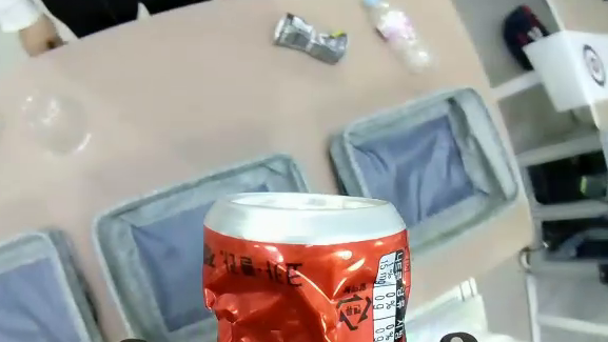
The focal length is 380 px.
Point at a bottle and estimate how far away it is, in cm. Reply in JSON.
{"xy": [389, 19], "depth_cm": 57.9}
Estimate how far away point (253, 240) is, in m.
0.093
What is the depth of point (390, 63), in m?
0.624
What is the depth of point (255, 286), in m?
0.096
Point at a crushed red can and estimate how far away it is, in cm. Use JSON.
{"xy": [307, 274], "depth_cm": 9.1}
